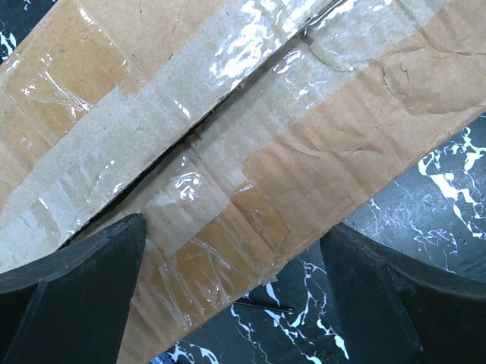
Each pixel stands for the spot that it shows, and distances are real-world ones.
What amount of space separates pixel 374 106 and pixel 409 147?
0.019 metres

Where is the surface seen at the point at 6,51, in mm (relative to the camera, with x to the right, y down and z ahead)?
(-276, -153, 374)

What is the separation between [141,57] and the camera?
0.369 ft

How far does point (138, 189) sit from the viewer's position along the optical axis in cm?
12.6

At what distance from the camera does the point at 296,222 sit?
12.0 cm

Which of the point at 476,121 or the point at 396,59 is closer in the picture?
the point at 396,59

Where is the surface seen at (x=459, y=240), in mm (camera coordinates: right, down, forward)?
(199, 54, 303)

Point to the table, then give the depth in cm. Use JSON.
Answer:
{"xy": [483, 175], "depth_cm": 29.6}

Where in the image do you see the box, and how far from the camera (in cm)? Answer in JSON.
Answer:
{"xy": [331, 128], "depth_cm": 11.4}

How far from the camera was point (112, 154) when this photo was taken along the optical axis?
119 millimetres

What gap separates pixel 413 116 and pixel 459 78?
0.018 meters

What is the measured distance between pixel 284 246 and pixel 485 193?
269 millimetres

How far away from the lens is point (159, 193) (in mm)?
126

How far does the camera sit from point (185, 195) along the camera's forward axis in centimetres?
12.5

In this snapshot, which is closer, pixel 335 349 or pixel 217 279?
pixel 217 279

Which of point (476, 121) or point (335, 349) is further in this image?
point (335, 349)

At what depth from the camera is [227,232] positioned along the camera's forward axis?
0.124m

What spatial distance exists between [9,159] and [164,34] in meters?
0.081

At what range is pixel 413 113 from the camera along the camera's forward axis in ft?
0.358
